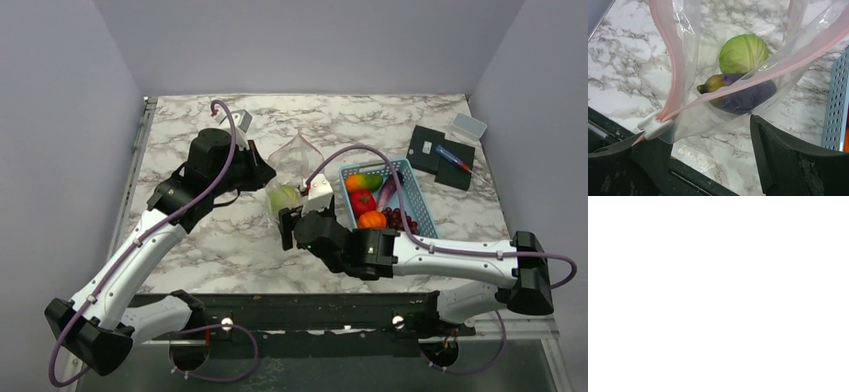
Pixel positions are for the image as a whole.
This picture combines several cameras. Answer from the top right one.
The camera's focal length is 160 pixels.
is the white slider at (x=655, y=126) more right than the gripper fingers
No.
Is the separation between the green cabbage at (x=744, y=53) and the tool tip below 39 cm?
Yes.
